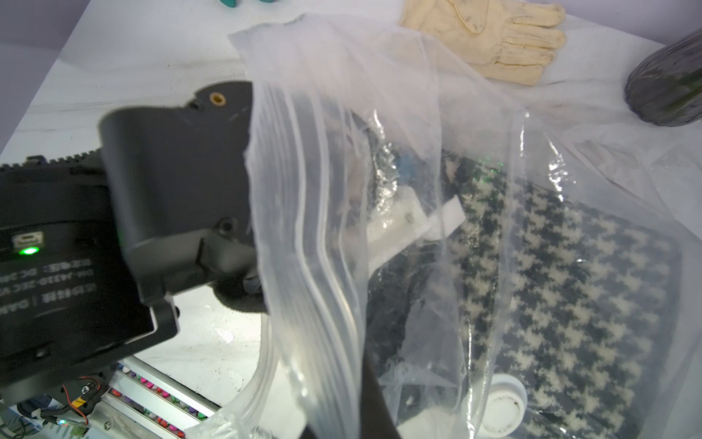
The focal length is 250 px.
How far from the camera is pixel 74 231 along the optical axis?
96 millimetres

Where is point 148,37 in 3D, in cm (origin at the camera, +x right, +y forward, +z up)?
(-34.3, 42.3, 28.7)

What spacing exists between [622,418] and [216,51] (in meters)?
0.65

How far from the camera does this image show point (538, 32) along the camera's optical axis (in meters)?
0.39

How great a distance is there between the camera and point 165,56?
1.365ft

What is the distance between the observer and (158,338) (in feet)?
0.37

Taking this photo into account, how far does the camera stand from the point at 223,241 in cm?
7.2

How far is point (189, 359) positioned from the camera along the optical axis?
13.59 inches

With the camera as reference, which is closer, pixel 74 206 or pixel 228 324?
pixel 74 206

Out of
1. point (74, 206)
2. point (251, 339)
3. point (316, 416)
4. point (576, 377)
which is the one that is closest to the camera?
point (316, 416)

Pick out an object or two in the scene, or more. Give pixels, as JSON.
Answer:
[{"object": "green lamp", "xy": [29, 250]}]

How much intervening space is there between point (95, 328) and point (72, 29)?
616 mm

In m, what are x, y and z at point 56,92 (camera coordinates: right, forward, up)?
(-0.491, 0.414, 0.195)

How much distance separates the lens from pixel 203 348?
1.137 feet

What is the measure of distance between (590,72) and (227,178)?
55.3 centimetres

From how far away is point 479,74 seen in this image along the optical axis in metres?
0.37

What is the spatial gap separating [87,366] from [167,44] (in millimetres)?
505

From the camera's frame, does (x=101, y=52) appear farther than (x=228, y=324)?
Yes
